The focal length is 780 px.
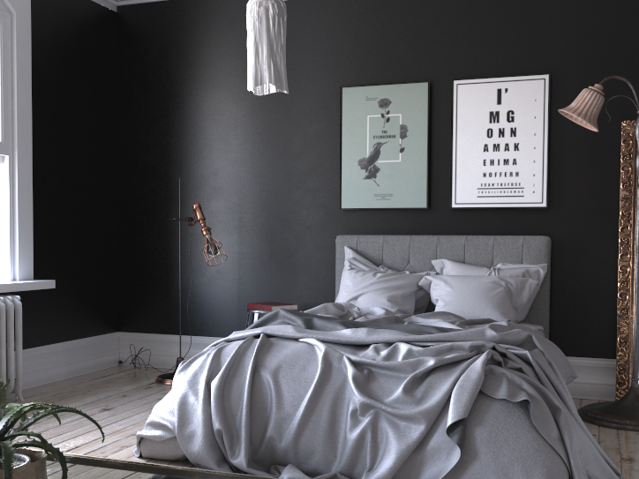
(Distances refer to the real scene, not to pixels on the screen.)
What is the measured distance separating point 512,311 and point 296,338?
6.70 ft

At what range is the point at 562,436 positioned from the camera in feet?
12.2

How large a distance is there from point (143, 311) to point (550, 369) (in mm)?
4592

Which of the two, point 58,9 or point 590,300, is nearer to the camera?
point 590,300

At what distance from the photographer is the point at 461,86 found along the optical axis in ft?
21.5

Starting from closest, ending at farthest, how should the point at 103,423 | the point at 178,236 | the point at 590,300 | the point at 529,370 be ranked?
the point at 529,370, the point at 103,423, the point at 590,300, the point at 178,236

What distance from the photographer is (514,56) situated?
6444 millimetres

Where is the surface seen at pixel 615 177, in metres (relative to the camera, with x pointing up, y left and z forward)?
(0.48, -2.32, 6.18)

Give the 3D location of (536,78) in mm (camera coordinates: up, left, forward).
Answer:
(1281, -1732, 6339)

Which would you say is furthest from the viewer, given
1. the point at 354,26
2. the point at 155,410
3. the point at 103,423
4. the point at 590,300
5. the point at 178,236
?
the point at 178,236

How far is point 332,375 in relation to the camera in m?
4.11

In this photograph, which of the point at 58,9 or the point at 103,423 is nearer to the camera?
the point at 103,423

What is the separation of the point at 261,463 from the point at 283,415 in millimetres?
286

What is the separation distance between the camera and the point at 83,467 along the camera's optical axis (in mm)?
2318

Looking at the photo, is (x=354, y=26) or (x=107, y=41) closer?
(x=354, y=26)

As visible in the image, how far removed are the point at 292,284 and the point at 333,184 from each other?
974 millimetres

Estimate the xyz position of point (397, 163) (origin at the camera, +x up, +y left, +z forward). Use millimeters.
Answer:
(645, -666, 6721)

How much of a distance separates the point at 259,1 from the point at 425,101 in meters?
3.68

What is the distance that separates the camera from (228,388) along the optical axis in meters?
4.19

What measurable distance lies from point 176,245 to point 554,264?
348 cm

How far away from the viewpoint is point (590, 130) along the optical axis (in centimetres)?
625

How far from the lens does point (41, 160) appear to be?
6.69 meters

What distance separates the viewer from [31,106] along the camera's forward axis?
20.9ft
